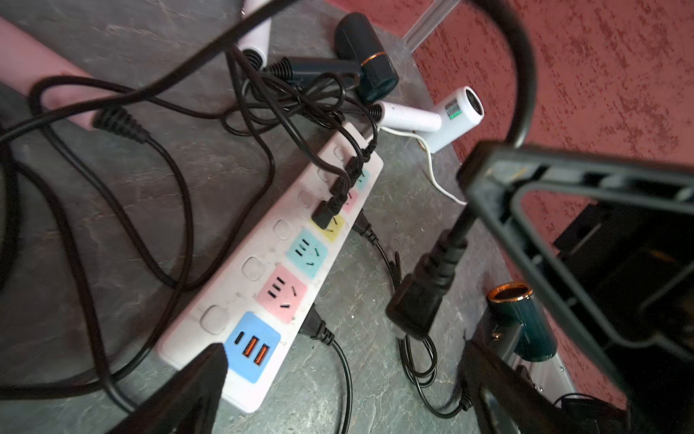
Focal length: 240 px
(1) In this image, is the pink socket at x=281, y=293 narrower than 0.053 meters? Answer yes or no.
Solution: Yes.
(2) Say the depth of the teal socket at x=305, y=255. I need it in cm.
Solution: 22.6 centimeters.
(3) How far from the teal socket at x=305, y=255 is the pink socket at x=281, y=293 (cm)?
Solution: 3.9 centimeters.
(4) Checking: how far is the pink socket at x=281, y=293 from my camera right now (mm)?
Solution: 201 millimeters.
